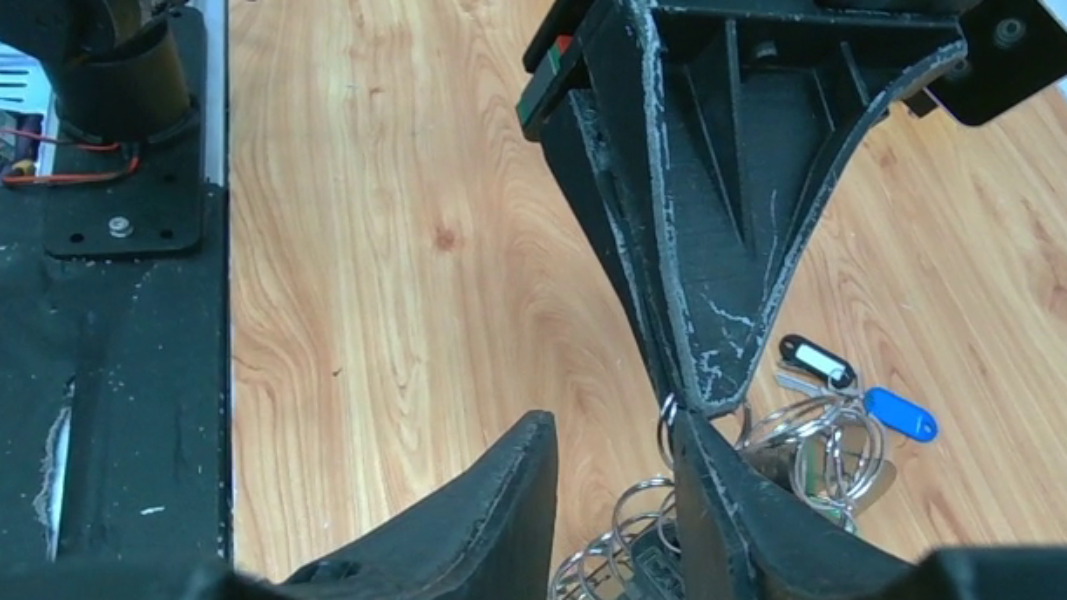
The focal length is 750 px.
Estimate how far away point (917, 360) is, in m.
0.478
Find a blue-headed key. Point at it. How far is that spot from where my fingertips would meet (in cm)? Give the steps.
Where the fingertips would meet: pixel (591, 435), depth ≈ 14.9 cm
Blue-headed key: pixel (902, 414), depth ≈ 44.4 cm
Forward = object depth − fingertip depth = 44.4 − 14.9 = 29.5 cm
Right of the fingertips ≈ 17.3 cm
Down from the fingertips ≈ 2.3 cm
Straight-line distance = √(forward² + right² + down²) = √(29.5² + 17.3² + 2.3²) = 34.3 cm
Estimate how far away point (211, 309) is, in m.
0.381
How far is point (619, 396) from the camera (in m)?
0.412
